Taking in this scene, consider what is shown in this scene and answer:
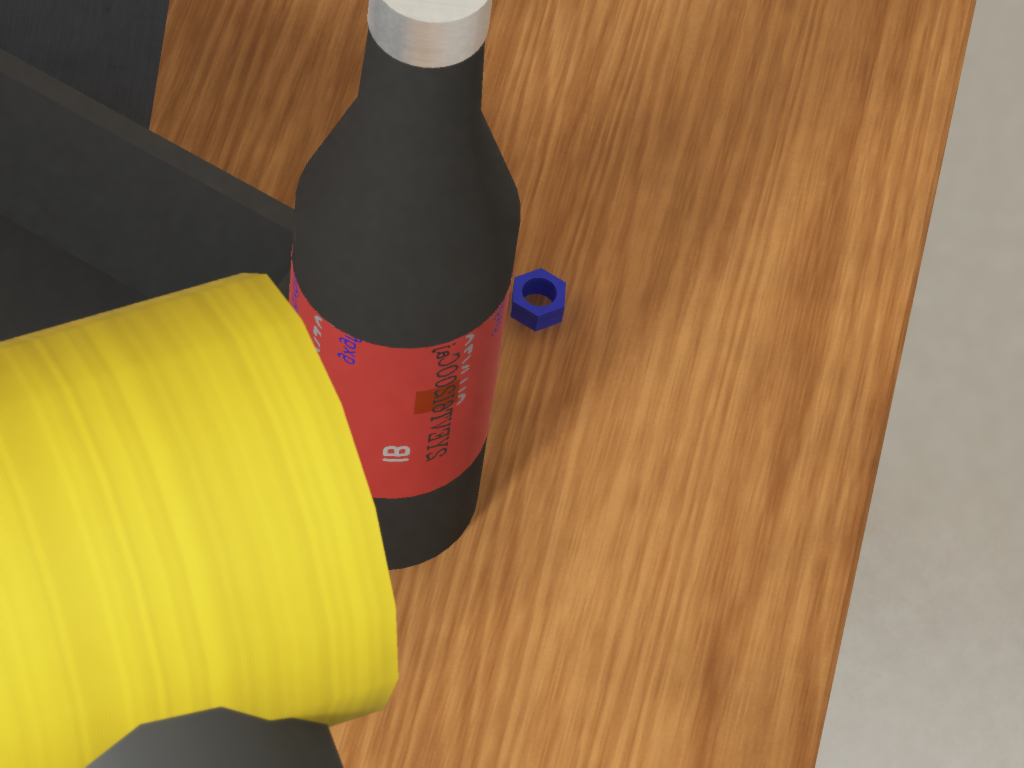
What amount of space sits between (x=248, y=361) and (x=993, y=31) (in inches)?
65.47

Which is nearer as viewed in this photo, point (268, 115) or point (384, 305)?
point (384, 305)

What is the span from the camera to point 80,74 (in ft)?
3.554

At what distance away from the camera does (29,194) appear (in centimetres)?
102.8

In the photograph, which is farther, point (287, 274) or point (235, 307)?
point (287, 274)

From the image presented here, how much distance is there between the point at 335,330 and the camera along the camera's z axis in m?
0.898

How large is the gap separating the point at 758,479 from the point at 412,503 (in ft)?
0.389

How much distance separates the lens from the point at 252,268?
0.989 m

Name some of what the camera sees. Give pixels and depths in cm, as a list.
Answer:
- nut (542, 287): 104.8 cm

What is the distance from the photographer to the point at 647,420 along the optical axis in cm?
102.8

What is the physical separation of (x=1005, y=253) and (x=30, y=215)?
3.555 feet

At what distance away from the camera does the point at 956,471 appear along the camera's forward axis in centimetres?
193.3

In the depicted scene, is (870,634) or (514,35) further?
(870,634)

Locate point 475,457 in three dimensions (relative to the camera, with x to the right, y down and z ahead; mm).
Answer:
(-10, 21, 967)

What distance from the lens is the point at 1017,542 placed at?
1.910m

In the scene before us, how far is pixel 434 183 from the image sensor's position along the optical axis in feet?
2.809

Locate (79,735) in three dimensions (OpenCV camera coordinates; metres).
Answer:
(-0.064, 0.052, 0.501)

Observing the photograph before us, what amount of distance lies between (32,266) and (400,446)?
0.163 meters
